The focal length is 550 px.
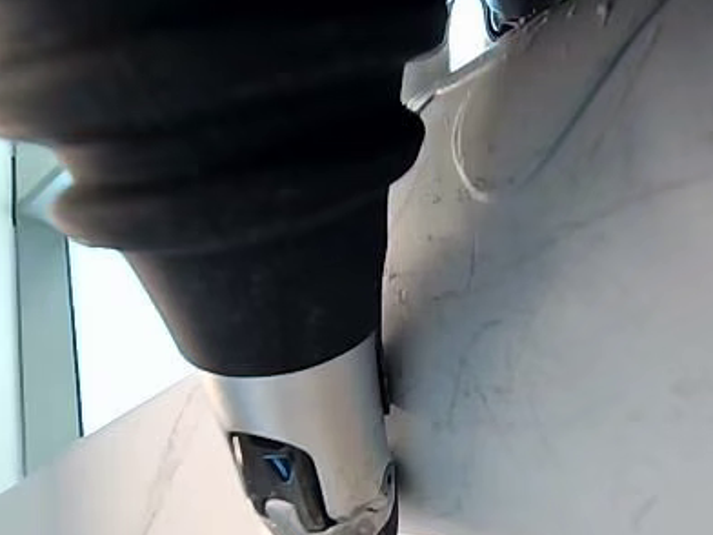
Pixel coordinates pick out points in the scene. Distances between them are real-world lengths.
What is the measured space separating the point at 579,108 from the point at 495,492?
0.053m

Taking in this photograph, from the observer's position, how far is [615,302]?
0.064m

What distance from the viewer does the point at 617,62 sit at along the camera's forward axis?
0.064m

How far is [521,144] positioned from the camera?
0.237ft

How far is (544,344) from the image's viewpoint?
0.070m

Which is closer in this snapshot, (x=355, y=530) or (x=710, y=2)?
(x=710, y=2)

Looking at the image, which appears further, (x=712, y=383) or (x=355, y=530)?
(x=355, y=530)

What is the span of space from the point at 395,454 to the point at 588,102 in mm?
59

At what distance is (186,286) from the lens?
6.3cm

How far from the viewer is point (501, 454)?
0.075 metres

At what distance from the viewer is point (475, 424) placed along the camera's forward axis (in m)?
0.076

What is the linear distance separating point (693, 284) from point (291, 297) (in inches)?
1.78

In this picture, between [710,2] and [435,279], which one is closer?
[710,2]

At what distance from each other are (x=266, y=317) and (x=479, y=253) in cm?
3.0

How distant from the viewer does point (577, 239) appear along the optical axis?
6.7cm

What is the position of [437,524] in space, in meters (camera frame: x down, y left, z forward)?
(0.043, -0.013, 0.087)

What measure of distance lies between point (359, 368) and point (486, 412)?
20 mm

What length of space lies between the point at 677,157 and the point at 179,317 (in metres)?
0.058

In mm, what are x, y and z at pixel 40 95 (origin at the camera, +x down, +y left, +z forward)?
(-15, 27, 54)

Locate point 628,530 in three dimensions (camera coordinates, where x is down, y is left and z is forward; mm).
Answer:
(35, -37, 66)

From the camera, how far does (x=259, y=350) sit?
0.064 m
